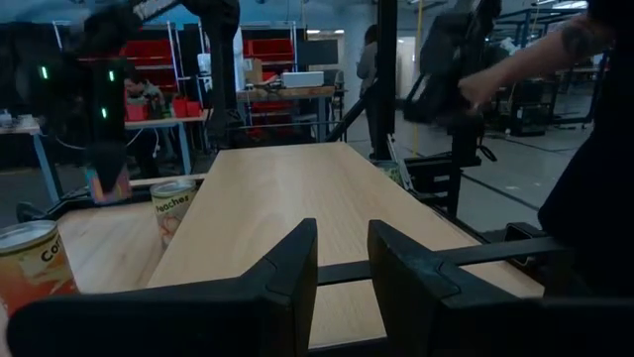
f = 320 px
How much should the claw move across and up or down to aim at the can located at column 36, row 273? Give it in cm. Answer in JSON. Positive means right and down. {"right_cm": -32.6, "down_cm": 16.0}
depth from camera for the can located at column 36, row 273
Give it in cm. Answer in JSON. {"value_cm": 35.3}
